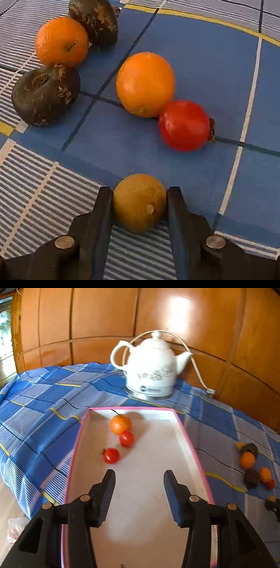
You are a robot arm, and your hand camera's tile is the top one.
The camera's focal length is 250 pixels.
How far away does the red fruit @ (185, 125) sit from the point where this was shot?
12 centimeters.
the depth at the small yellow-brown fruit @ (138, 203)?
11 centimeters.
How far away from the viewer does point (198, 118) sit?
13 centimeters.
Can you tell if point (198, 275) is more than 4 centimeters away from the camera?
Yep.
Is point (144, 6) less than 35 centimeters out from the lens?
Yep.
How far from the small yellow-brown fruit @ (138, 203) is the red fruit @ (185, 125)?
5 centimeters.
